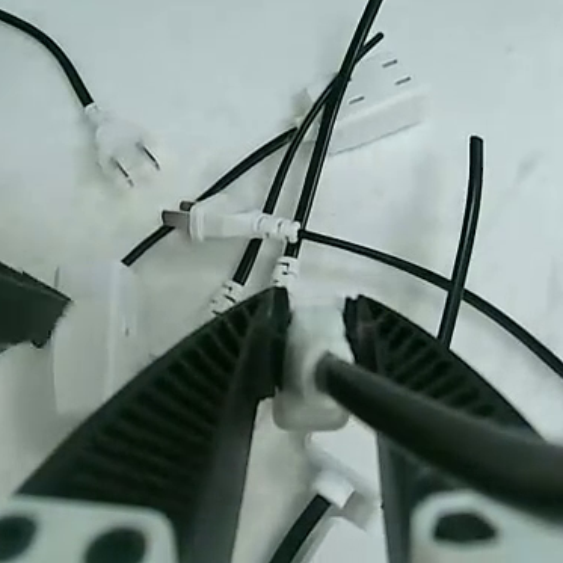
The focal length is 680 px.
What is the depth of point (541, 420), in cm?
22.6
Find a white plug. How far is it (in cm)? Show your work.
Position in the image: (127, 159)
Opposite edges: (97, 152), (139, 130)
Span in pixels = √((139 - 97)² + (152 - 130)²) = 47 px
Physical span ≈ 1.9 cm
Depth = focal length · physical span / span in pixels = 680 · 1.9 / 47 = 27.5 cm
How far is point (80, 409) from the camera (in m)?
0.221
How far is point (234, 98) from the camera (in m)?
0.315
